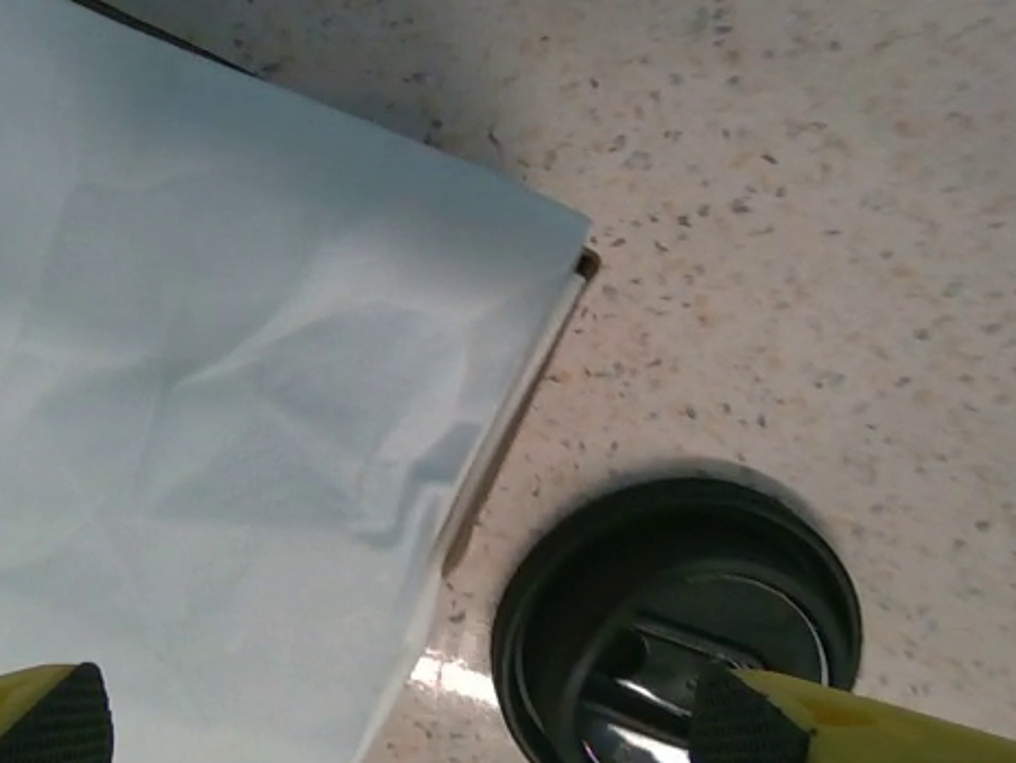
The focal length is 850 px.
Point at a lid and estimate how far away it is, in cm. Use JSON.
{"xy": [678, 576], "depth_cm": 19.1}
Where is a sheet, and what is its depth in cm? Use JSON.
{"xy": [110, 355], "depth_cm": 12.9}
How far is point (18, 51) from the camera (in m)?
0.117
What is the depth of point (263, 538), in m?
0.137
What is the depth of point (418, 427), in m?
0.133
